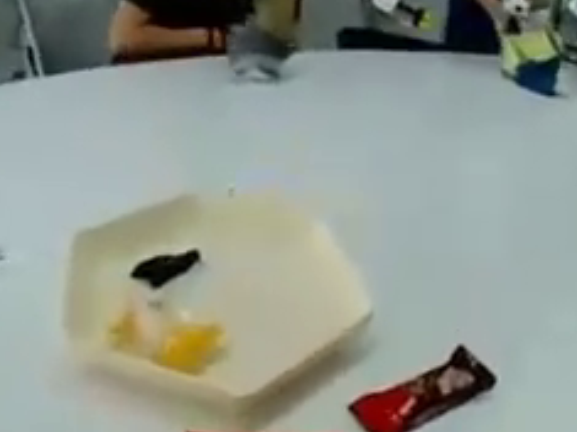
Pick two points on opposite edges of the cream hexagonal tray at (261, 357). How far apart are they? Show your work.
Physical size ≈ 19.7 cm
Edge pixels: (62, 303), (369, 303)
Size in the image = 369 - 62 = 307 px
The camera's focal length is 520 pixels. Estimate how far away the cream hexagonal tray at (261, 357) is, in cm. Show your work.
Depth = focal length * physical size / size in the image = 520 * 19.7 / 307 = 33.4 cm
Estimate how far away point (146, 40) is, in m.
1.001
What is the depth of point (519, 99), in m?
1.042
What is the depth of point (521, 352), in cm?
35.2
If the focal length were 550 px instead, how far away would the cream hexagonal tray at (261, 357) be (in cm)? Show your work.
Depth = focal length * physical size / size in the image = 550 * 19.7 / 307 = 35.3 cm
